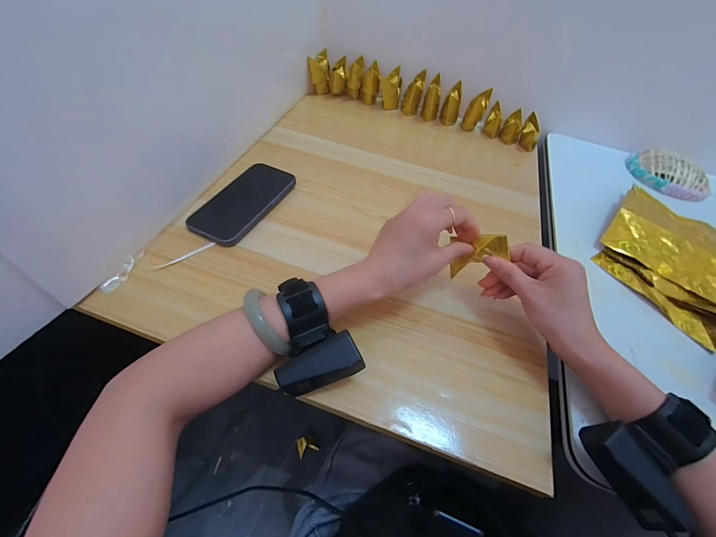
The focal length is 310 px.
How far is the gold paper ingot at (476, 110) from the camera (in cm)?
58.3
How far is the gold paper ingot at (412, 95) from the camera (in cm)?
59.8
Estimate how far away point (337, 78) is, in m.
0.600
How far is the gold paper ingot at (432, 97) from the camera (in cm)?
59.3
